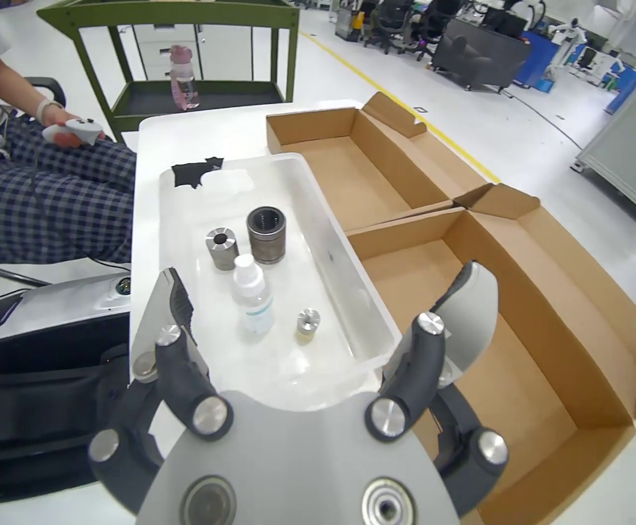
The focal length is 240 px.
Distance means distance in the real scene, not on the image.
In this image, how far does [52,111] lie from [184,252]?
0.56 m

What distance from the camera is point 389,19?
10.386 feet

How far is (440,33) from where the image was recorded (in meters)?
3.12

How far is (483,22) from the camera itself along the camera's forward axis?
2511 millimetres

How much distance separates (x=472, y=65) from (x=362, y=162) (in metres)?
3.50

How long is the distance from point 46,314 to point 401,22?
15.862ft

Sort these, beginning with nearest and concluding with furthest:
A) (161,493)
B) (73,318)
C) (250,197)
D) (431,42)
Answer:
(161,493)
(250,197)
(73,318)
(431,42)

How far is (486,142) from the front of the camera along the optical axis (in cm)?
199.2

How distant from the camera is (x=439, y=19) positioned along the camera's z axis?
301.4 centimetres

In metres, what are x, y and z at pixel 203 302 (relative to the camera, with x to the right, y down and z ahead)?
(-0.136, 0.065, 0.309)

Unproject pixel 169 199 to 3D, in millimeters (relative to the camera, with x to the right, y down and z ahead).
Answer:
(-182, -69, 309)

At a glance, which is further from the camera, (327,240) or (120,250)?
(120,250)

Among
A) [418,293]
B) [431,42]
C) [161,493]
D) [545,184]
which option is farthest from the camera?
[431,42]

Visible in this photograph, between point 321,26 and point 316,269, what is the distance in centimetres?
532.6

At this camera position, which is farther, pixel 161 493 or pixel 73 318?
pixel 73 318

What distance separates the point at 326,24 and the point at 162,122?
528.0 cm

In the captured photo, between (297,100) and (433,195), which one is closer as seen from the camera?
(433,195)

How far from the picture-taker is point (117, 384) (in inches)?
19.44

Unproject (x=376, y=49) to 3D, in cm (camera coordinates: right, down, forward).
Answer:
(105.9, -308.2, 343.1)

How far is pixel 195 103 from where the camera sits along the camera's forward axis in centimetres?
99.0

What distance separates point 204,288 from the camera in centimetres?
32.0

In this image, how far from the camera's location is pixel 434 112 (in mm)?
2233

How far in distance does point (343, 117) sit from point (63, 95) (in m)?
0.80
